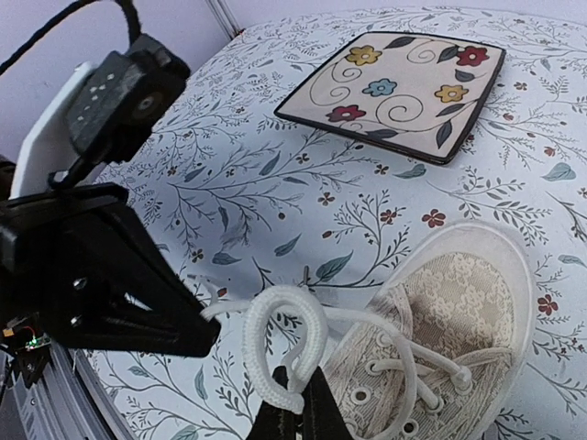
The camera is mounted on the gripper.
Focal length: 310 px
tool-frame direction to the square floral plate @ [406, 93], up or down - Up.
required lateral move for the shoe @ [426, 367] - Right.
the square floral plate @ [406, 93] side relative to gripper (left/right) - Right.
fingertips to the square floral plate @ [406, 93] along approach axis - 26 cm.
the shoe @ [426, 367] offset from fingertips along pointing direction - 2 cm.
